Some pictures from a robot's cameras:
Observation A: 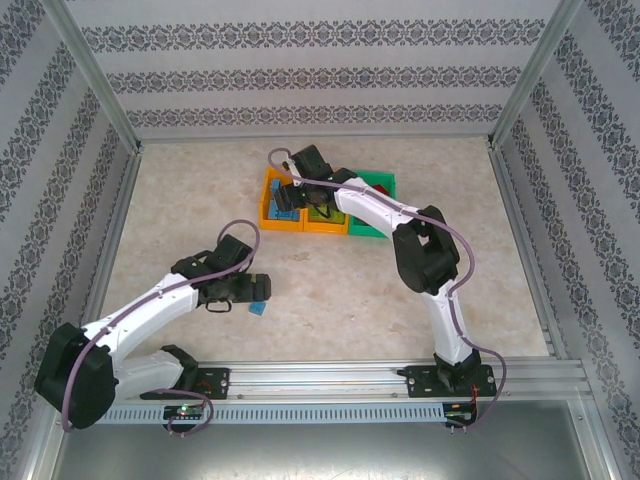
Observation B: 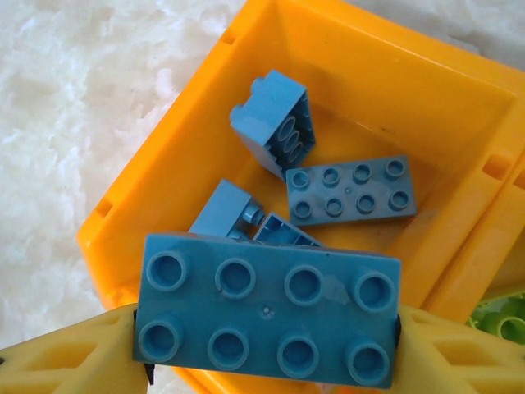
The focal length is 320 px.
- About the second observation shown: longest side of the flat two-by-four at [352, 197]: 2.5 inches
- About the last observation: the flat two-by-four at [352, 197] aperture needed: 1.2 inches
